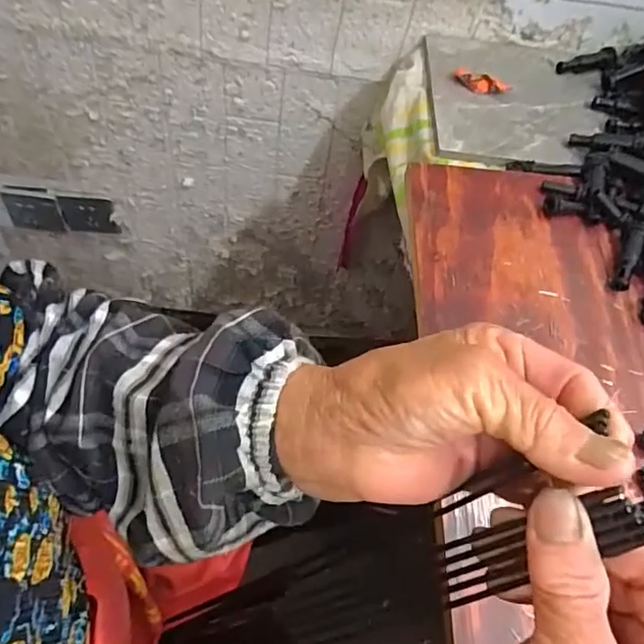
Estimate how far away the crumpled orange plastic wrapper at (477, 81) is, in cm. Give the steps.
Edge pixels: (452, 77), (510, 88)
Actual size: about 6.3 cm
Size in the image = sqrt((510 - 452)^2 + (88 - 77)^2) = 59 px
Focal length: about 550 px
Depth = focal length * actual size / size in the image = 550 * 6.3 / 59 = 58.7 cm
